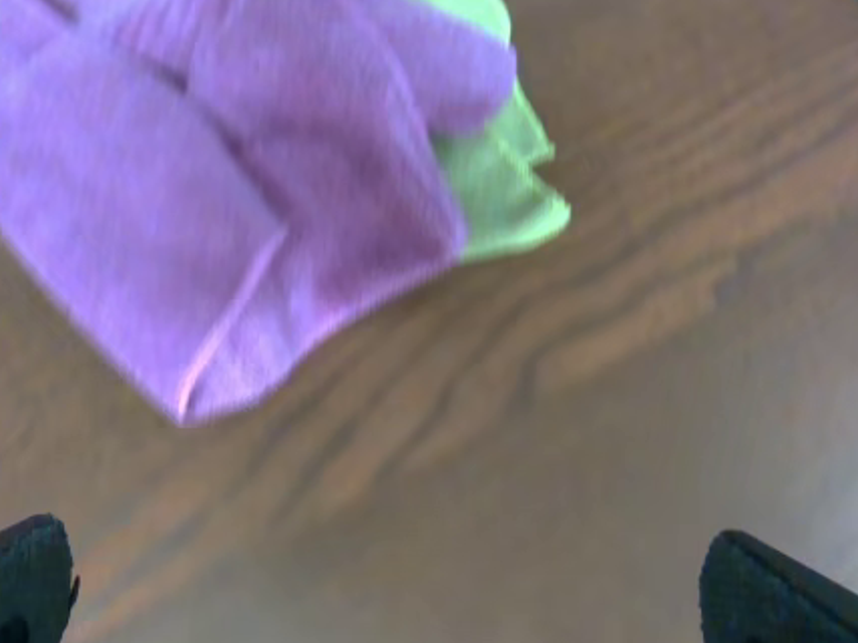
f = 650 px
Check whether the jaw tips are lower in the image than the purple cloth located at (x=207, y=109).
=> Yep
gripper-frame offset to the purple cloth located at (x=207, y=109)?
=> Left by 72 mm, up by 45 mm, forward by 208 mm
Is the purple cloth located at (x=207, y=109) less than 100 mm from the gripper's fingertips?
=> Nope
